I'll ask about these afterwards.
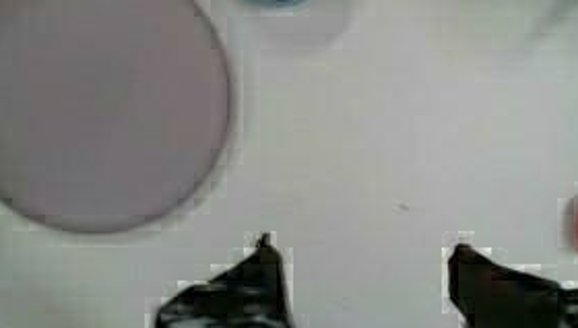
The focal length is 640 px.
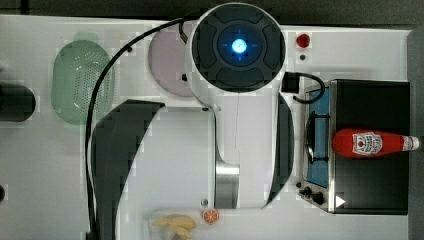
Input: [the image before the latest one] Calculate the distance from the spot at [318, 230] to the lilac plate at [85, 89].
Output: 9 inches
